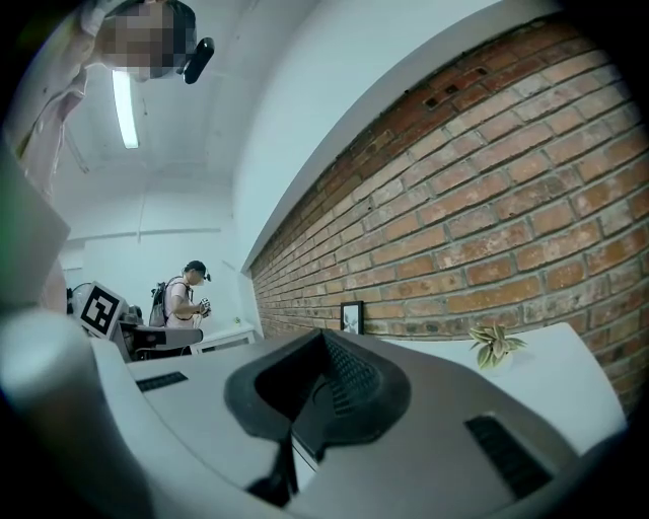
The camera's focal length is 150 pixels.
**Which one is closer up, pixel (432,352) or pixel (328,158)?**
The nearer one is pixel (432,352).

**what is distance of pixel (435,343) to the camera
Use cm.**
It's 33 cm away.

**I'd like the distance from the camera to pixel (365,130). Use cm.**
Approximately 44 cm.

**What is the true 3D distance from pixel (432,352) to pixel (365,130)? Use cm.**
Estimated: 71 cm.

**Taking 72 cm as the threshold, is pixel (456,321) beyond it from the camera?**
No.

**Given 50 cm, is pixel (307,267) nearer the camera than that?**
No.

**If you measured straight from pixel (456,321) to pixel (257,290) with a ruler, what would you get? Use cm.**
I'd say 196 cm.

